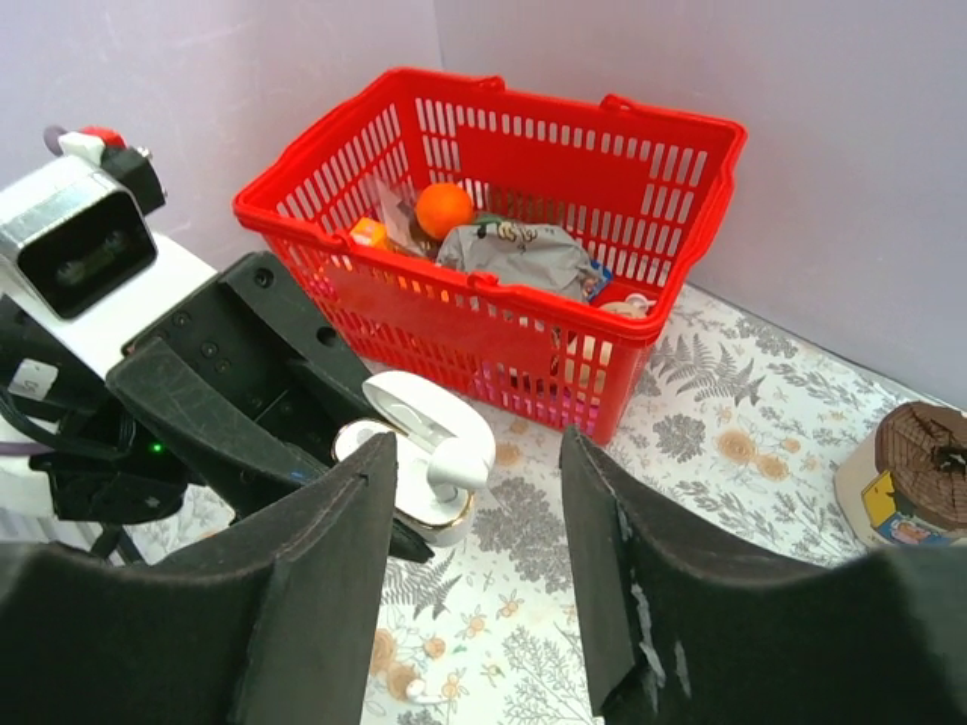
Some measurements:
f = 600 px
[INFO] width (the earbud located at (x=458, y=467)): 1.8 centimeters
[INFO] estimated depth of the charging case: 19.0 centimeters
[INFO] camera-nearest of the earbud located at (x=458, y=467) and the red basket: the earbud
